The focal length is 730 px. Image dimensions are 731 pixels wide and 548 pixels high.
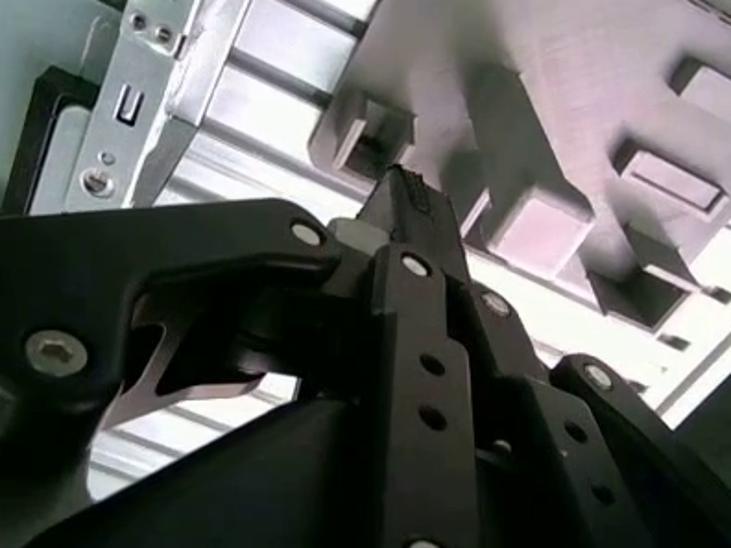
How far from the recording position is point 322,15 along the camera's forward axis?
1.136 feet

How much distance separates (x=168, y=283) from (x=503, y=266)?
343mm

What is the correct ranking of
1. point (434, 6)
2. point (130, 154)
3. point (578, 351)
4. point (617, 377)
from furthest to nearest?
1. point (578, 351)
2. point (434, 6)
3. point (130, 154)
4. point (617, 377)

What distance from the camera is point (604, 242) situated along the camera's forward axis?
0.403m

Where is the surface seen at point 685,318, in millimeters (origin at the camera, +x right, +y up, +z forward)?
(191, -26, 437)

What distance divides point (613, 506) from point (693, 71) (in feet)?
1.007

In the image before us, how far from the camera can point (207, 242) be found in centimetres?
10.4

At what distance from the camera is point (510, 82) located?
0.338 metres

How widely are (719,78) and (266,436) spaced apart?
1.074 feet

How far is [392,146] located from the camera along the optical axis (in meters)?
0.354

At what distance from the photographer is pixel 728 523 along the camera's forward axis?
10.0cm

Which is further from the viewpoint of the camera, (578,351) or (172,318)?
(578,351)

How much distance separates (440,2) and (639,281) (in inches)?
7.41

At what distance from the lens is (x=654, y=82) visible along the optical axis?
0.353 meters

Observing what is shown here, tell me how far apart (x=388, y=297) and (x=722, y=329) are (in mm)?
395

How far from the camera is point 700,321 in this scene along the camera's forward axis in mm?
439

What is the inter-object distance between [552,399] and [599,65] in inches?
11.26

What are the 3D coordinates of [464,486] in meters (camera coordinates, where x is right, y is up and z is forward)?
(0.011, -0.023, 0.079)

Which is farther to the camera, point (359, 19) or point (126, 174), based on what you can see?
point (359, 19)

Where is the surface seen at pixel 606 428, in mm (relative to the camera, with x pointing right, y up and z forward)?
(38, -24, 115)

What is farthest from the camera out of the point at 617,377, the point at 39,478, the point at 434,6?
the point at 434,6

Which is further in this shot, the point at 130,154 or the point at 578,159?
the point at 578,159

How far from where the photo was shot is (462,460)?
0.082m
